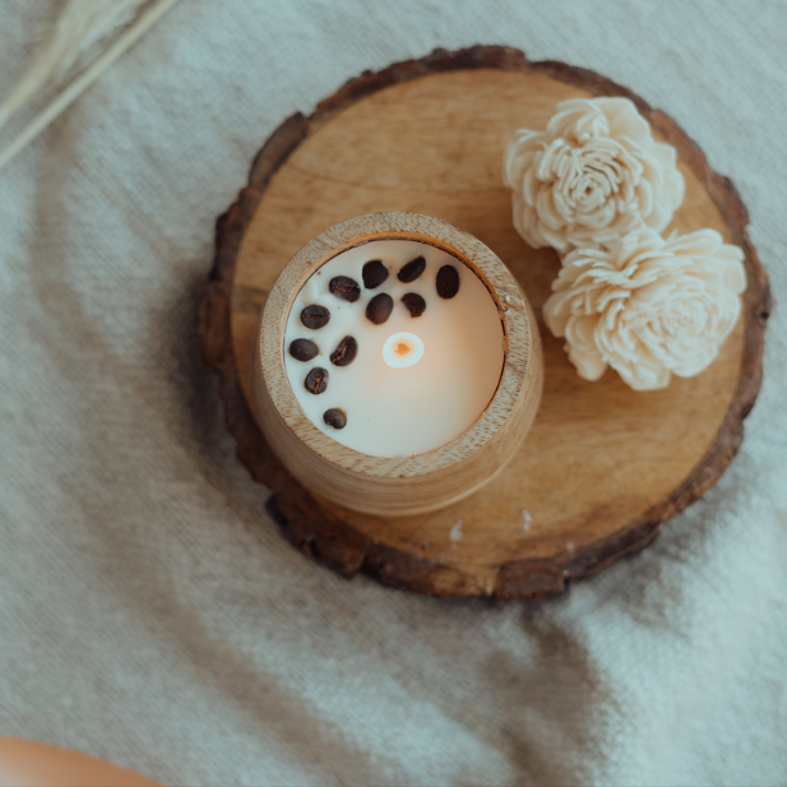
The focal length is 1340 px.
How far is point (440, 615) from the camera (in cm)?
54.3
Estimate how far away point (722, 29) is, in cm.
58.3
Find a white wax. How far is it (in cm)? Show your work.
Pixel: (415, 387)
Edges: (287, 325), (499, 379)
Apparent size = sqrt((499 - 287)^2 + (379 - 325)^2) = 219 px
True size: about 7.1 cm
Distance = focal length * true size / apparent size = 1340 * 7.1 / 219 = 43.4 cm
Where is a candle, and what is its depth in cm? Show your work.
Pixel: (394, 364)
Edges: (384, 514), (407, 213)
Apparent size = sqrt((407 - 384)^2 + (514 - 213)^2) = 302 px
True size: about 9.7 cm
Distance = focal length * true size / apparent size = 1340 * 9.7 / 302 = 43.0 cm
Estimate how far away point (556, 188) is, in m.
0.460
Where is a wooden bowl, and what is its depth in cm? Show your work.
Pixel: (399, 471)
Edges: (364, 512), (443, 221)
Apparent size = sqrt((443 - 364)^2 + (512 - 221)^2) = 302 px
True size: about 9.3 cm
Distance = focal length * true size / apparent size = 1340 * 9.3 / 302 = 41.3 cm
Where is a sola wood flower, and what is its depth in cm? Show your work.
Pixel: (647, 305)
Edges: (550, 328), (744, 282)
Apparent size = sqrt((744 - 550)^2 + (328 - 282)^2) = 199 px
True size: about 6.8 cm
Distance = focal length * true size / apparent size = 1340 * 6.8 / 199 = 45.8 cm
